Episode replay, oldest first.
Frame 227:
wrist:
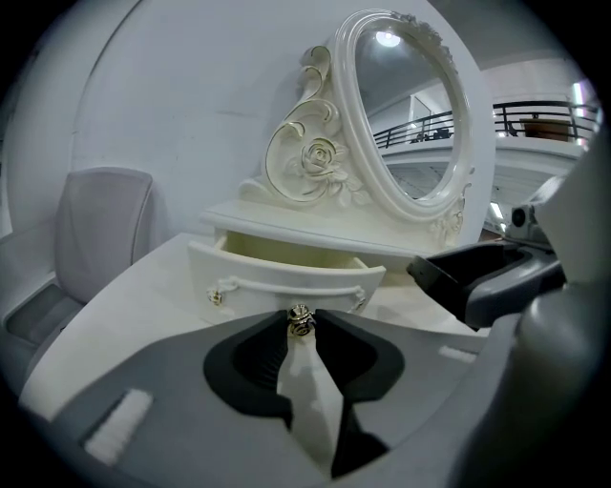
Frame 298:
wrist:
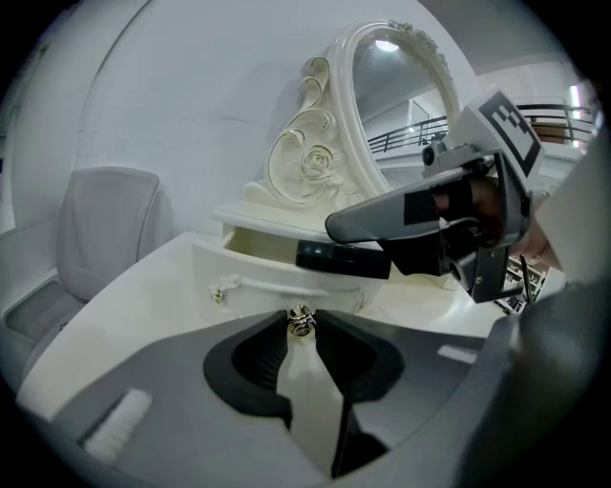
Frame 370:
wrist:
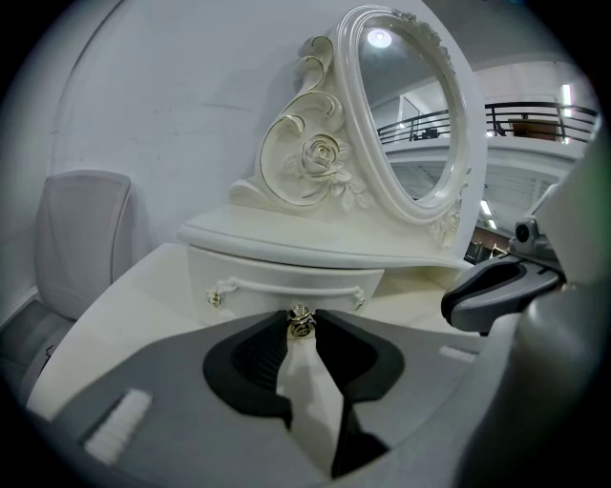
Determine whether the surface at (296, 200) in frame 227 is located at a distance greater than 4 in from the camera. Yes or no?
Yes
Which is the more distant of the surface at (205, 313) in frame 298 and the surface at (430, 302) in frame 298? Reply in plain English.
Between the surface at (430, 302) in frame 298 and the surface at (205, 313) in frame 298, the one that lies farther from the camera is the surface at (430, 302) in frame 298.
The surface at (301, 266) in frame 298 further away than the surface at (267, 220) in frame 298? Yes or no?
No
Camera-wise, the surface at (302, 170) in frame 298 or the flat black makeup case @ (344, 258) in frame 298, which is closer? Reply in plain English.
From the camera's viewpoint, the closer of the surface at (302, 170) in frame 298 and the flat black makeup case @ (344, 258) in frame 298 is the flat black makeup case @ (344, 258) in frame 298.
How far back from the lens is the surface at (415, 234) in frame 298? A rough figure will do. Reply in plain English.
Seen from the camera, the surface at (415, 234) in frame 298 lies at a depth of 3 in.
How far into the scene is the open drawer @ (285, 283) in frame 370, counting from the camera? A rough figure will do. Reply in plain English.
The camera sees the open drawer @ (285, 283) in frame 370 at a depth of 4 in.
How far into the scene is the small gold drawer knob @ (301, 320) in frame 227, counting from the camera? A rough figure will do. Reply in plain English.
The small gold drawer knob @ (301, 320) in frame 227 sits 4 in from the camera.
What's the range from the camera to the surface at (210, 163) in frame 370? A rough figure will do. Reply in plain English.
In camera coordinates, the surface at (210, 163) in frame 370 has a depth of 8 in.
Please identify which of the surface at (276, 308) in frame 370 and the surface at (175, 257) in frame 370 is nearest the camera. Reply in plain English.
Of the surface at (175, 257) in frame 370 and the surface at (276, 308) in frame 370, the one nearer the lens is the surface at (276, 308) in frame 370.
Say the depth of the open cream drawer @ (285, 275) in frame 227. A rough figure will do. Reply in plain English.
Along the camera's viewing axis, the open cream drawer @ (285, 275) in frame 227 is 4 in out.
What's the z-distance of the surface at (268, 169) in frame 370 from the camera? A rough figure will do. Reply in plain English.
The image puts the surface at (268, 169) in frame 370 at a depth of 7 in.
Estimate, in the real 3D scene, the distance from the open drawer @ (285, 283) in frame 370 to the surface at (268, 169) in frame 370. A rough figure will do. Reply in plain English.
Measured point to point, the open drawer @ (285, 283) in frame 370 and the surface at (268, 169) in frame 370 are 6 in apart.
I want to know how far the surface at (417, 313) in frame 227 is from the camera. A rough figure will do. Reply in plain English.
The surface at (417, 313) in frame 227 lies at roughly 8 in from the camera.
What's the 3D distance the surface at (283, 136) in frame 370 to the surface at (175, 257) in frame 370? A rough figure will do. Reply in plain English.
The real-world distance between the surface at (283, 136) in frame 370 and the surface at (175, 257) in frame 370 is approximately 10 in.
